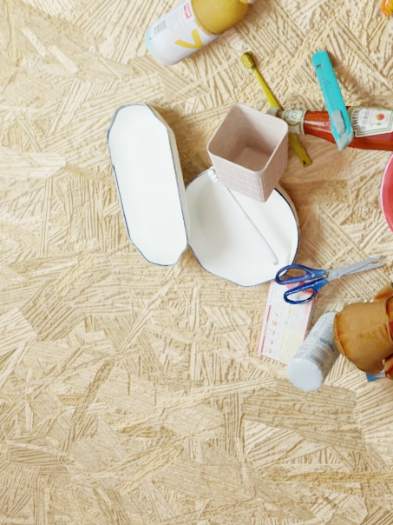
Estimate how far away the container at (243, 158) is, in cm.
112.7
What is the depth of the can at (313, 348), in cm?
121.8
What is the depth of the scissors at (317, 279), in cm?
121.6
